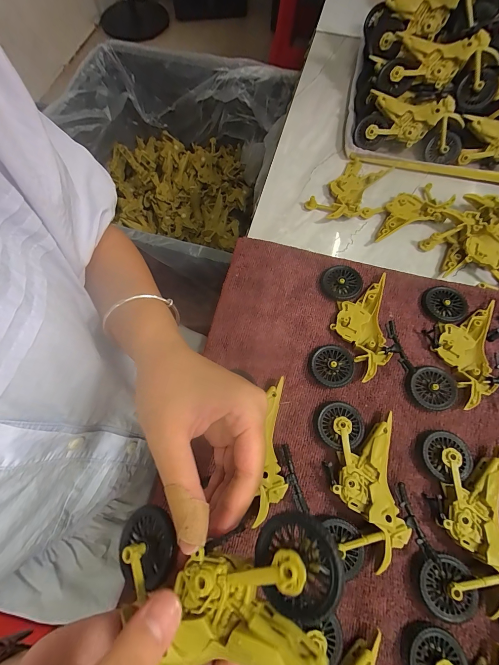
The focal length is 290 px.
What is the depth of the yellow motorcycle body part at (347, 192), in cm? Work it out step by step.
Edge pixels: (304, 208), (383, 208)
Physical size ~ 8.7 cm
Size in the image = 383 - 304 = 79 px
Distance = focal length * physical size / size in the image = 290 * 8.7 / 79 = 31.9 cm
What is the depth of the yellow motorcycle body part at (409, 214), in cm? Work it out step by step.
Edge pixels: (375, 241), (454, 196)
Physical size ~ 9.8 cm
Size in the image = sqrt((454 - 375)**2 + (241 - 196)**2) = 91 px
Distance = focal length * physical size / size in the image = 290 * 9.8 / 91 = 31.2 cm
